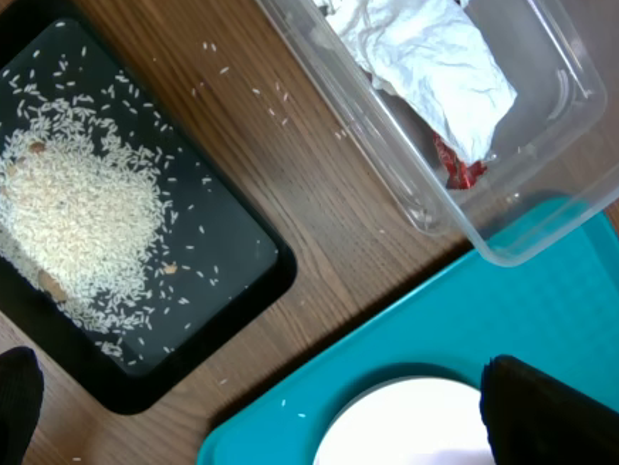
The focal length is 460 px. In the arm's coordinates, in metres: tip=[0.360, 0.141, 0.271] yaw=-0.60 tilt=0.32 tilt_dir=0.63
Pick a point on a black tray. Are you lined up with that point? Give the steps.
Black tray: pixel (239, 243)
Where the gripper would land: (226, 199)
Offset right in the picture ≈ 0.010 m
Offset up in the picture ≈ -0.036 m
Picture right, in the arm's axes = (cos(yaw), sin(yaw)) = (cos(-0.60), sin(-0.60)) = (0.825, -0.565)
Picture up, in the arm's axes = (-sin(yaw), cos(yaw)) = (0.565, 0.825)
Move = offset right × picture right + offset up × picture up = 0.010 × (0.825, -0.565) + (-0.036) × (0.565, 0.825) = (-0.012, -0.035) m
Target = tip + move = (0.360, 0.141) + (-0.012, -0.035) = (0.348, 0.106) m
Length of the move = √((-0.012)² + (-0.035)²) = 0.037 m
Lined up (within 0.02 m)? 0.037 ≥ 0.02, so no
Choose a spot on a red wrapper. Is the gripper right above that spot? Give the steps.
Red wrapper: pixel (466, 174)
Where the gripper would land: (226, 199)
Offset right in the picture ≈ 0.171 m
Offset up in the picture ≈ 0.023 m
Picture right, in the arm's axes = (cos(yaw), sin(yaw)) = (cos(-0.60), sin(-0.60)) = (0.825, -0.565)
Picture up, in the arm's axes = (-sin(yaw), cos(yaw)) = (0.565, 0.825)
Move = offset right × picture right + offset up × picture up = 0.171 × (0.825, -0.565) + 0.023 × (0.565, 0.825) = (0.154, -0.078) m
Target = tip + move = (0.360, 0.141) + (0.154, -0.078) = (0.514, 0.063) m
Length of the move = √(0.154² + (-0.078)²) = 0.173 m
Lined up (within 0.02 m)? 0.173 ≥ 0.02, so no
